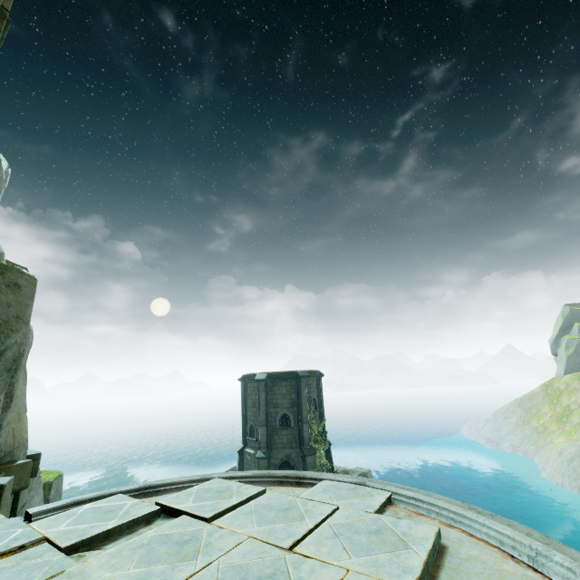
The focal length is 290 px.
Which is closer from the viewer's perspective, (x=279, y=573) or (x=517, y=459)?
(x=279, y=573)

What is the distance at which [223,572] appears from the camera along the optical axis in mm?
2041

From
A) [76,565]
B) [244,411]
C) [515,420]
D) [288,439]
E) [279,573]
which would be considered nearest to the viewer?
[279,573]

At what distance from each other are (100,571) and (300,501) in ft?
6.02

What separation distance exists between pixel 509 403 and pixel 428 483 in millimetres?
25163

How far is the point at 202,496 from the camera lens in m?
3.45

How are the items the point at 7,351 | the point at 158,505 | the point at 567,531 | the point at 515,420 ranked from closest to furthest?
the point at 158,505 → the point at 7,351 → the point at 567,531 → the point at 515,420

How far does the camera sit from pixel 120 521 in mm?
2910

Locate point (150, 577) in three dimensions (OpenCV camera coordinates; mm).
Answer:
(-972, 2012, 2027)

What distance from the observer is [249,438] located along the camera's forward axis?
22953mm

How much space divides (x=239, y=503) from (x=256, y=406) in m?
21.3

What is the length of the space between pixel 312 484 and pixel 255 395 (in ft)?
68.6

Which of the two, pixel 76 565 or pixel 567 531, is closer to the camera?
pixel 76 565

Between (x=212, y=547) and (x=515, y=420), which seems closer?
(x=212, y=547)

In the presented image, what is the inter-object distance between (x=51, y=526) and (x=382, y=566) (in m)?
3.16

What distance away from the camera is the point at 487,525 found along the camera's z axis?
2494 mm

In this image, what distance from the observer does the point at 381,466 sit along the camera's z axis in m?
61.8

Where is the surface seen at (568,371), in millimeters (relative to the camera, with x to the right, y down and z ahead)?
(52581, 15304, 54719)

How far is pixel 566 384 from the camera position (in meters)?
52.4

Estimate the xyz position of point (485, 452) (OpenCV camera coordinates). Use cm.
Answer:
(3571, 2975, 5303)

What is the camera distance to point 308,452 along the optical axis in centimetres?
2138

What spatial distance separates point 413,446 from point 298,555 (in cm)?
9218

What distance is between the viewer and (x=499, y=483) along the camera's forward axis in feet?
153
